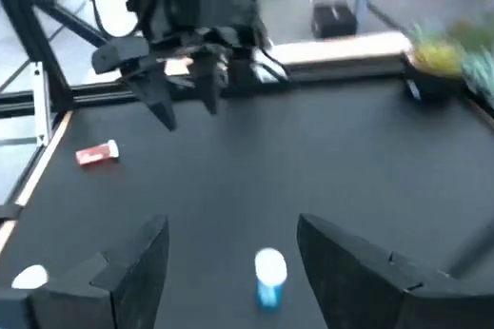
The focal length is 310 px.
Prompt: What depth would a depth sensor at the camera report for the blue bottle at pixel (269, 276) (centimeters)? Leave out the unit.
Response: 27.1

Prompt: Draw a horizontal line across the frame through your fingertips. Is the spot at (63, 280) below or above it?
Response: below

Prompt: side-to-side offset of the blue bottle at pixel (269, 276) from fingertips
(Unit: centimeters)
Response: 4.8 to the right

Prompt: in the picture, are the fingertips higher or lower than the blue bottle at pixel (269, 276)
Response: higher

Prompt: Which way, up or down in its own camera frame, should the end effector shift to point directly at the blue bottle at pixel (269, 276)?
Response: down

